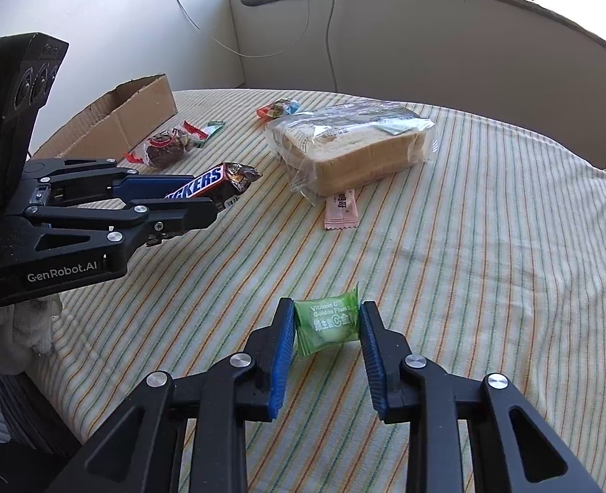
The estimated distance from the cardboard box at pixel (120,120) to the green candy packet at pixel (328,327) is 32.9 cm.
Comparing the bar at pixel (201,183) and the cardboard box at pixel (120,120), the smaller distance from the camera belongs to the bar.
The vector from the small pink sachet at pixel (342,210) to the bar at pixel (201,183) has a length of 9.3 cm.
Of the two, the small pink sachet at pixel (342,210) and the spot at (328,443), the one nearest the camera is the spot at (328,443).
From the lens, the green candy packet at pixel (328,327) is about 11.8 cm away.
From the camera's viewpoint, the farther of the spot at (405,346) and the spot at (204,281) is the spot at (204,281).
The distance between the camera and the spot at (103,350) comes out to 13.8 cm.
Of the spot at (507,330) and the spot at (117,313), nearest the camera position is the spot at (507,330).
